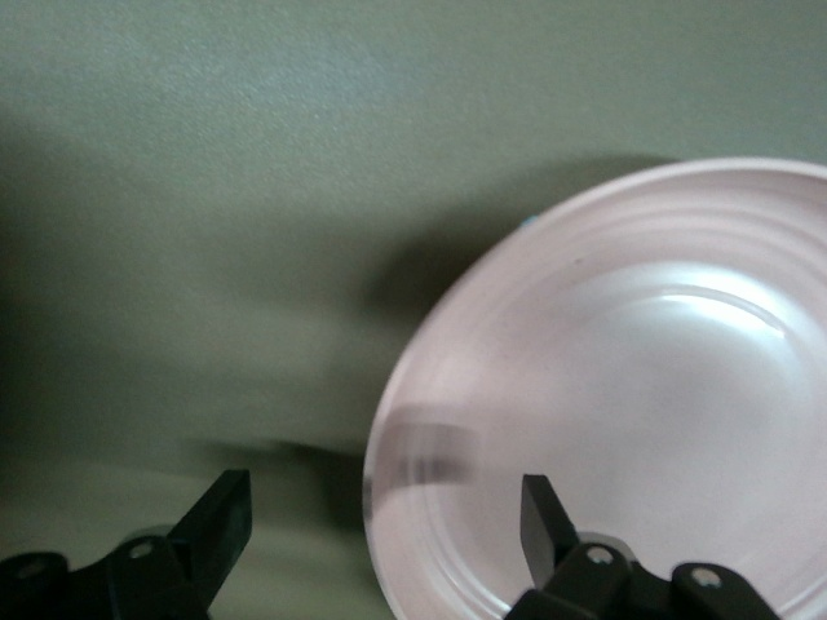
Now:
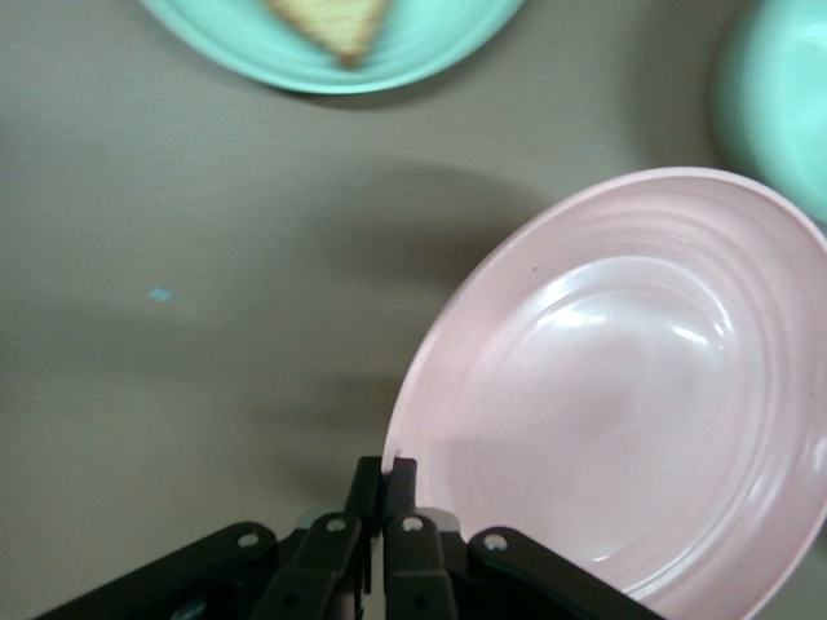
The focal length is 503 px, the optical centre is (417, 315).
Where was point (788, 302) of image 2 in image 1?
out of view
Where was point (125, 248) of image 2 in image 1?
[500, 141]
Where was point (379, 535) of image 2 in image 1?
on the gripper
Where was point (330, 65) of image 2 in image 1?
out of view
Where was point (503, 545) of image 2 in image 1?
on the gripper
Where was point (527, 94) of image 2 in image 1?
out of view
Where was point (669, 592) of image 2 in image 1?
out of view
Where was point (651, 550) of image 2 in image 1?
out of view
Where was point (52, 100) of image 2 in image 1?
out of view
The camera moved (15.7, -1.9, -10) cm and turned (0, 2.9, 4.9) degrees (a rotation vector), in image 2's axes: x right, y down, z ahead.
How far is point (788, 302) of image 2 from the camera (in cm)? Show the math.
Same point in image 1: out of view, so can't triangulate
Depth ~ 17.9 cm
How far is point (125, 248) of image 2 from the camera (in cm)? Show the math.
Same point in image 1: (500, 141)
Lens distortion: small
Without the rotation = (500, 141) rotated by (0, -2.9, -4.9) degrees = (459, 137)
Disparity in x = 459 - 125 = 334 px
Pixels from centre = 459 - 417 = 42 px
Depth = (focal length * move right - pixels from centre * move ahead) / disparity = (503 * 15.7 - 42 * (-10)) / 334 = (7897.1 - (-420)) / 334 = 8317.1 / 334 = 24.9 cm
